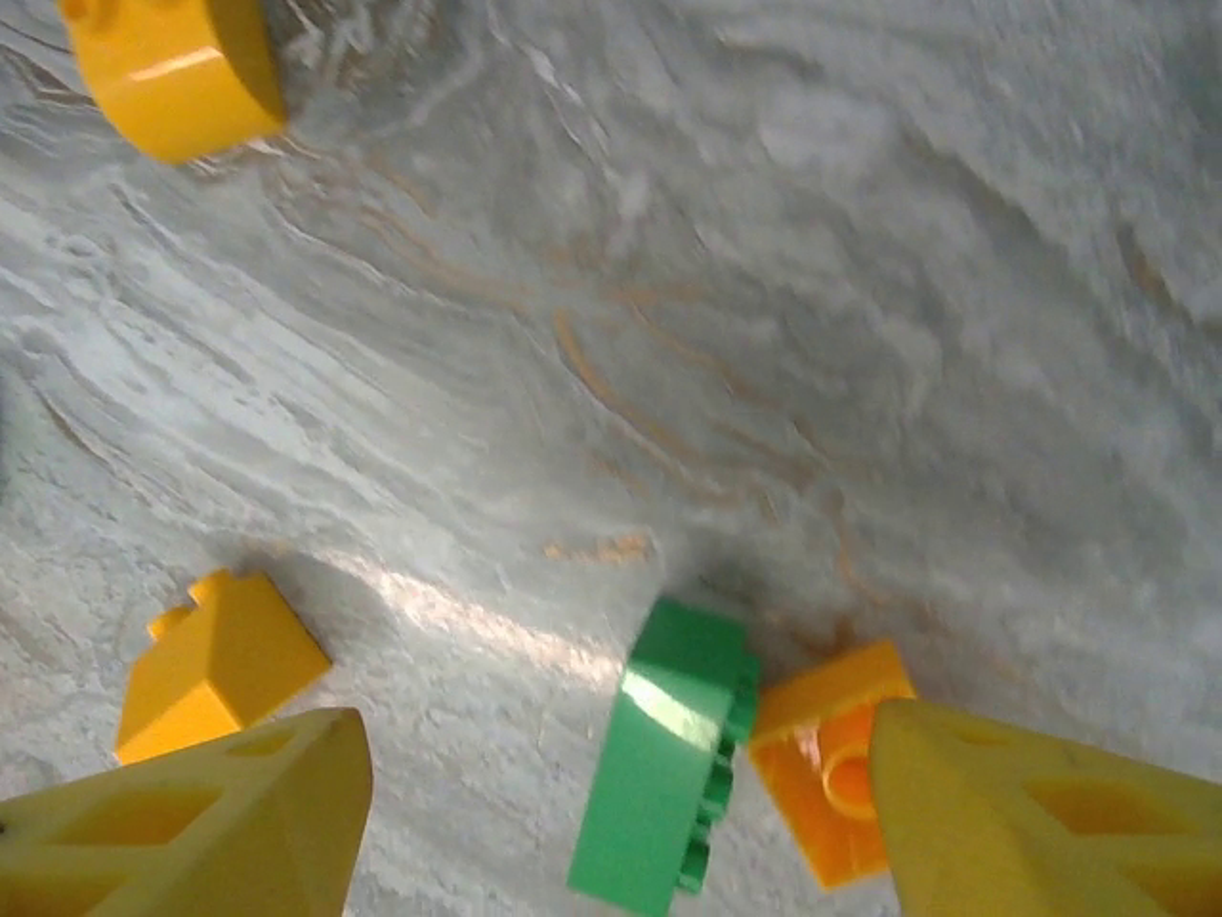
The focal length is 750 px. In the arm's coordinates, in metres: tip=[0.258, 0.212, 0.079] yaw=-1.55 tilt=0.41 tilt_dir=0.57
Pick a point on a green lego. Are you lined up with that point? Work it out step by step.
Green lego: pixel (669, 774)
Where the gripper would land: (675, 628)
Offset right in the image ≈ 0.001 m
Offset up in the image ≈ -0.023 m
Image right, in the arm's axes = (cos(yaw), sin(yaw)) = (cos(-1.55), sin(-1.55)) = (0.021, -1.000)
Image up, in the arm's axes = (-sin(yaw), cos(yaw)) = (1.000, 0.021)
Move = offset right × image right + offset up × image up = 0.001 × (0.021, -1.000) + (-0.023) × (1.000, 0.021) = (-0.023, -0.001) m
Goal = tip + move = (0.258, 0.212) + (-0.023, -0.001) = (0.235, 0.211) m
Length of the move = √((-0.023)² + (-0.001)²) = 0.023 m
Lined up (within 0.02 m)? 0.023 ≥ 0.02, so no
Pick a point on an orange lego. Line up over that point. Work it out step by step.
Orange lego: pixel (821, 736)
Where the gripper would land: (675, 628)
Offset right in the image ≈ 0.027 m
Offset up in the image ≈ -0.020 m
Image right, in the arm's axes = (cos(yaw), sin(yaw)) = (cos(-1.55), sin(-1.55)) = (0.021, -1.000)
Image up, in the arm's axes = (-sin(yaw), cos(yaw)) = (1.000, 0.021)
Move = offset right × image right + offset up × image up = 0.027 × (0.021, -1.000) + (-0.020) × (1.000, 0.021) = (-0.019, -0.027) m
Goal = tip + move = (0.258, 0.212) + (-0.019, -0.027) = (0.239, 0.185) m
Length of the move = √((-0.019)² + (-0.027)²) = 0.033 m
Already lined up (within 0.02 m)? 0.033 ≥ 0.02, so no
